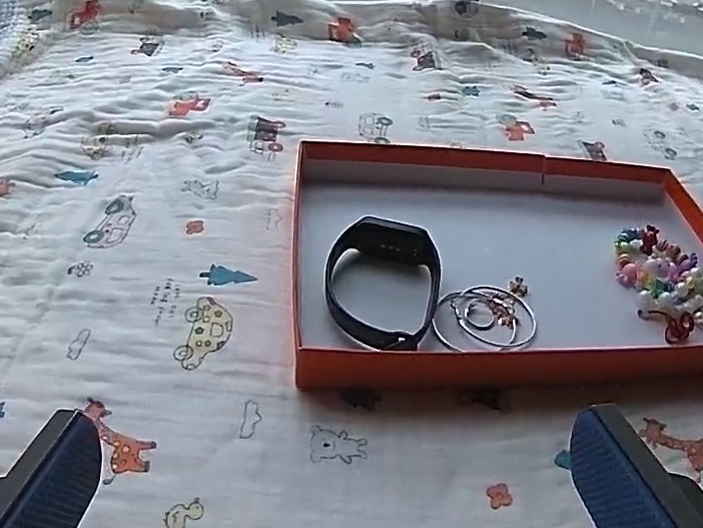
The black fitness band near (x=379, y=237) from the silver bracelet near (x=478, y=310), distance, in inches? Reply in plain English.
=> Around 2.9 inches, point to point.
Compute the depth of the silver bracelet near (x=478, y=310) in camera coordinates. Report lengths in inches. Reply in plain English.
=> Estimated at 13.7 inches.
